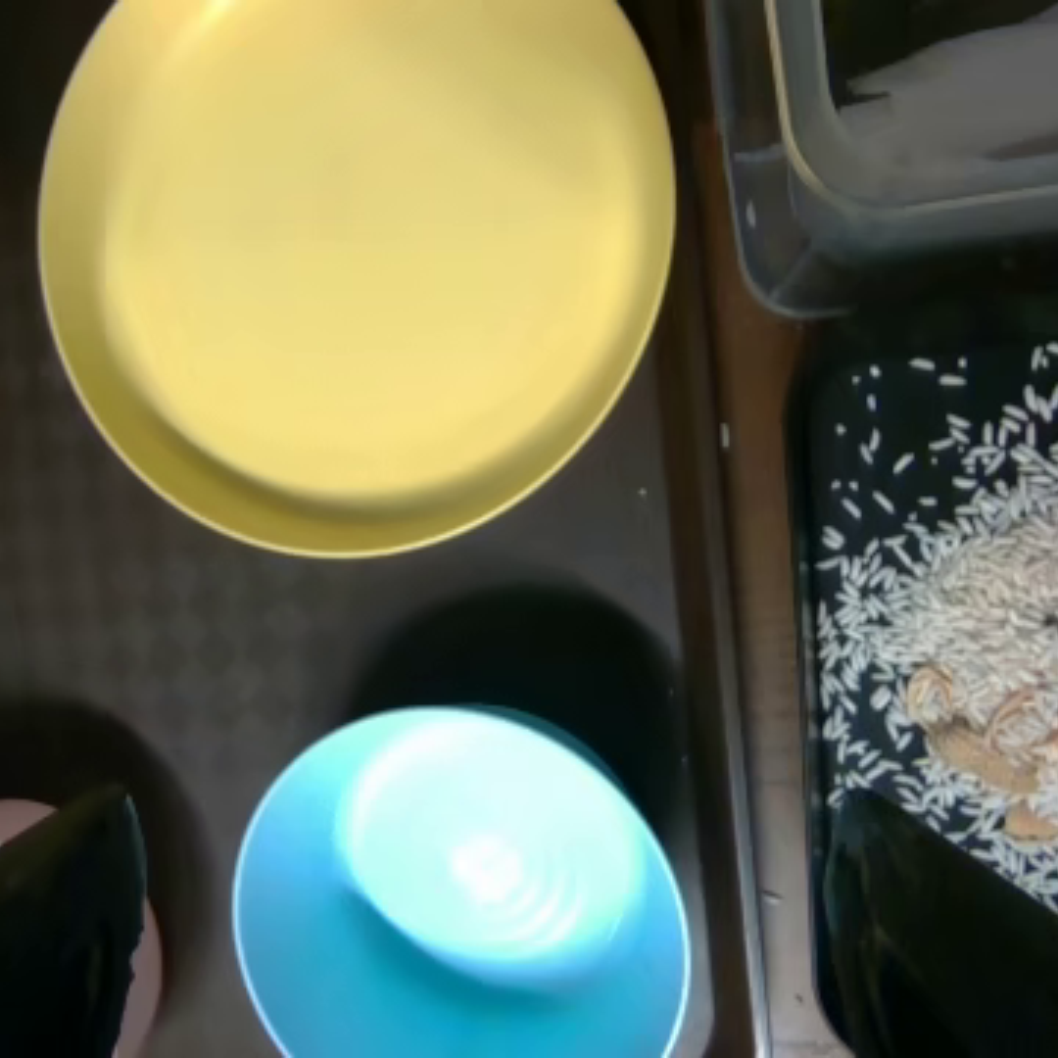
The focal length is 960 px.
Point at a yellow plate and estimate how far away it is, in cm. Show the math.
Position in the image: (354, 201)
Endpoints: (42, 277), (665, 277)
Size in pixels = 665 − 42 = 623 px
Real size ≈ 18.3 cm
Depth = focal length × real size / size in pixels = 960 × 18.3 / 623 = 28.2 cm
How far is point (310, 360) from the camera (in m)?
0.285
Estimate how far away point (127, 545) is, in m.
0.305
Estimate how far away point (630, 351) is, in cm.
25.0
